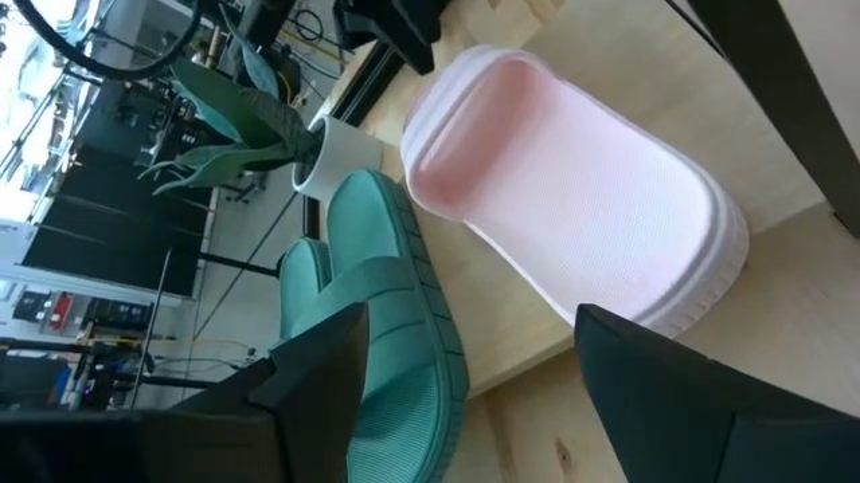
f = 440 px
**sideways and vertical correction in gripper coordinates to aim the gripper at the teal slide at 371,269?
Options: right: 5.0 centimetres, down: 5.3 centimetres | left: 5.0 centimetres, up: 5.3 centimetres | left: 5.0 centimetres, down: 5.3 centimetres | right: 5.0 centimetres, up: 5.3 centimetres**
left: 5.0 centimetres, down: 5.3 centimetres

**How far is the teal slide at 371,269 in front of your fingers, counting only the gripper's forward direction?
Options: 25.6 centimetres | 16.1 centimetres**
16.1 centimetres

